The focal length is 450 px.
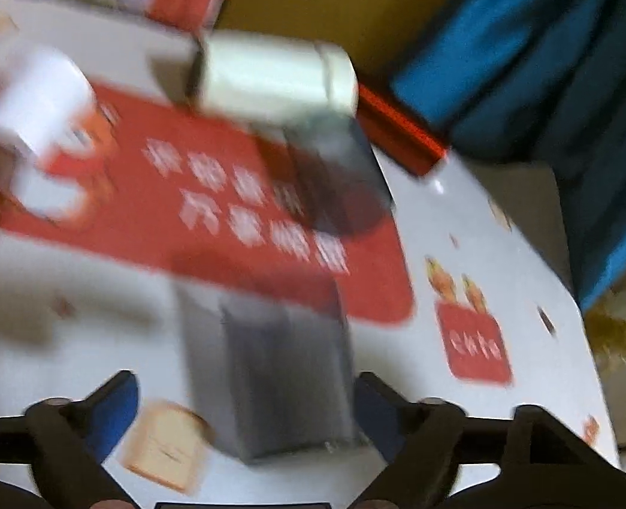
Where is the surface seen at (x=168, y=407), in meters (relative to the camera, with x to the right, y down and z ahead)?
(-0.069, 0.075, 0.202)

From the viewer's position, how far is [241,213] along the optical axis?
30.9 cm

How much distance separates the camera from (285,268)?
0.985 feet

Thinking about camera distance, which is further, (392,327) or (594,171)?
(594,171)

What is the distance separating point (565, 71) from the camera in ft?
1.509

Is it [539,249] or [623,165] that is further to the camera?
[539,249]

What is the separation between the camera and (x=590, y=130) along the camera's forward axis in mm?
494

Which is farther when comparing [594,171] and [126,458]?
[594,171]

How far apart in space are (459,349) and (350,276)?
0.117 meters

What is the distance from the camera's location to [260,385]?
23.8 centimetres

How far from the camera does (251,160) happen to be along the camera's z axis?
1.154ft

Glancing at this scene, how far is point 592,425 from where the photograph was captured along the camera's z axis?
430 mm

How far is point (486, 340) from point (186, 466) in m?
0.294

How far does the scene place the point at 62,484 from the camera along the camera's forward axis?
0.058m

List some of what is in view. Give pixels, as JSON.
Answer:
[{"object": "smoky grey see-through cup", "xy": [278, 379]}]

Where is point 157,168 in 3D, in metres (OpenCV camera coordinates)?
(-0.106, -0.060, 0.292)

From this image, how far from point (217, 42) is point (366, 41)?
30.2 centimetres

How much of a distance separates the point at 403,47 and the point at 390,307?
0.365m
